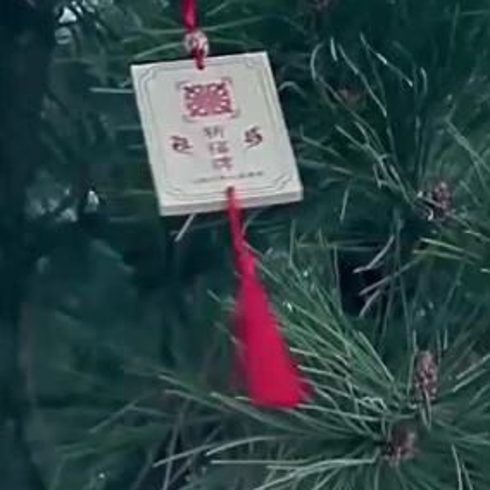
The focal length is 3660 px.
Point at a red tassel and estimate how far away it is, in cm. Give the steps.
Location: (259, 332)
Edges: (226, 190), (278, 406)
Size in the image = √((278 - 226)² + (406 - 190)²) = 222 px
Actual size ≈ 10.1 cm
Depth = focal length × actual size / size in the image = 3660 × 10.1 / 222 = 166.5 cm
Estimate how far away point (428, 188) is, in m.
1.79
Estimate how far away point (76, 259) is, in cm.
191.7
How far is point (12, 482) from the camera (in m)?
1.86
